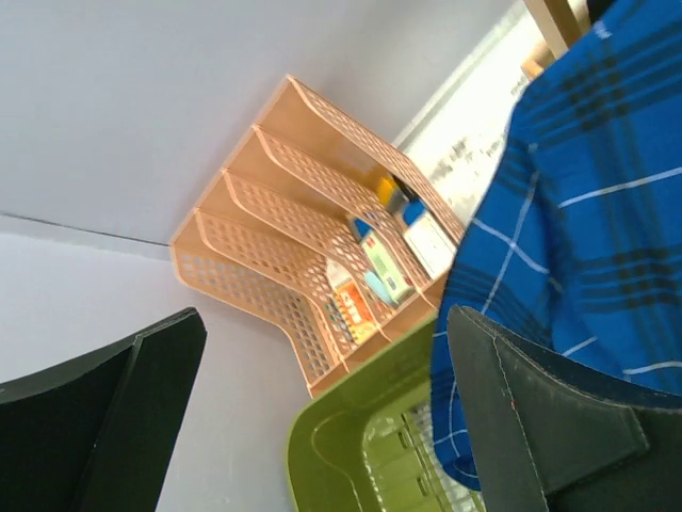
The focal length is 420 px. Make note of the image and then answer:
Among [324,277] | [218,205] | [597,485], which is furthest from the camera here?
[324,277]

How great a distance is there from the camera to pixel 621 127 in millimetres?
270

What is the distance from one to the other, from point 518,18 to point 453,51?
10.6 centimetres

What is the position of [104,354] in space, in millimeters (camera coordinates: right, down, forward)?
(-56, 22, 96)

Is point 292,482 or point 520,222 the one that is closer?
point 520,222

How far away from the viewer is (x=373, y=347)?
607 millimetres

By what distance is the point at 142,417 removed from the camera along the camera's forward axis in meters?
0.103

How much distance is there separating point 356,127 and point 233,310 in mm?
370

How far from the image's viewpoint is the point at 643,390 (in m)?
0.072

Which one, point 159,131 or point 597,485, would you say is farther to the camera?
point 159,131

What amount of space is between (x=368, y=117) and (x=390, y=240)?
8.80 inches

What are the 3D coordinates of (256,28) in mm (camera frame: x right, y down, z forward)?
(-114, -299, 532)

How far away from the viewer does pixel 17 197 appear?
1.820ft

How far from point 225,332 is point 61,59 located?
0.421m

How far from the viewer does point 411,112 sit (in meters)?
0.731

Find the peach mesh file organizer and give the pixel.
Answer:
[309, 267]

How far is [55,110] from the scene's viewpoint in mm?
501

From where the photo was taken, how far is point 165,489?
17.36 inches
